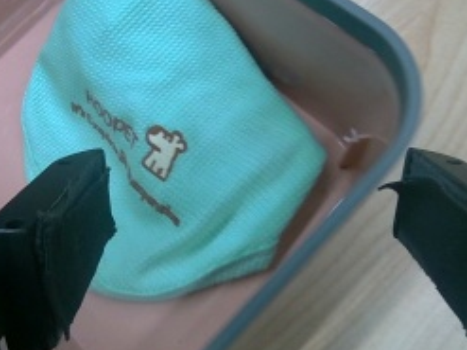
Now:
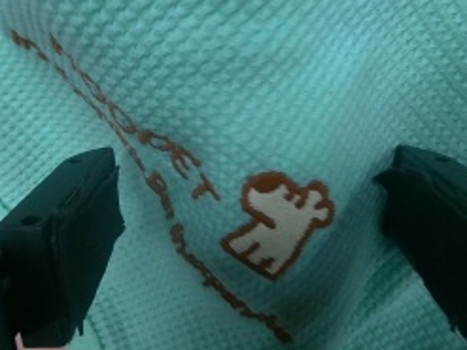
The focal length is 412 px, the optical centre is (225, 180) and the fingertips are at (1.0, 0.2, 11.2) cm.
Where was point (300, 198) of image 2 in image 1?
[169, 138]
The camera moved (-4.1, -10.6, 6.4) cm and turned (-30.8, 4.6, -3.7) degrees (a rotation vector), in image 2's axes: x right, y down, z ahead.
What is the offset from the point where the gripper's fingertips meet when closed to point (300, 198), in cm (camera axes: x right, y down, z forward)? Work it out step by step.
In image 1: (169, 138)
Lens distortion: small
Corrected for the turn = (169, 138) rotated by (30.8, -4.6, 3.7) degrees = (128, -136)
Shift in y = -136 − 198 = -334 px
Pixels from centre = -136 − 180 = -316 px
Depth = (focal length × move down − pixels from centre × move ahead) / shift = (412 × (-10.6) − (-316) × 6.4) / (-334) = (-4367.2 − (-2022.4)) / (-334) = -2344.8 / (-334) = 7.0 cm
Right of the camera = (x − centre x) × depth / focal length = (300 − 225) × 7.0 / 412 = 1.3 cm
Down from the camera = (y − centre y) × depth / focal length = (198 − 180) × 7.0 / 412 = 0.3 cm
From the fingertips = (right, down, depth) − fingertips = (1.3, 0.3, 7.0) − (1.0, 0.2, 11.2) = (0.3, 0.1, -4.2) cm
Between the fingers? maybe
